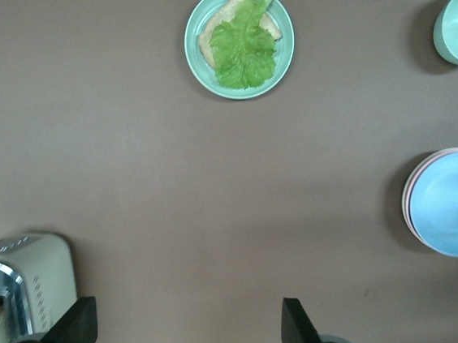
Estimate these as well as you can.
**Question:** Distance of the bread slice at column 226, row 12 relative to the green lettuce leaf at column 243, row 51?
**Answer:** about 7.4 cm

